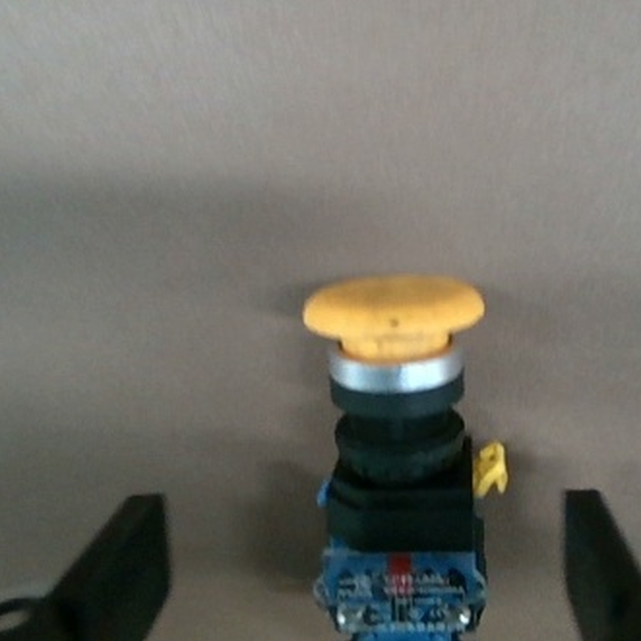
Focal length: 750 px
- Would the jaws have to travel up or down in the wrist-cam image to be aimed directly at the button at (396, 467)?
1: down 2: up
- 2
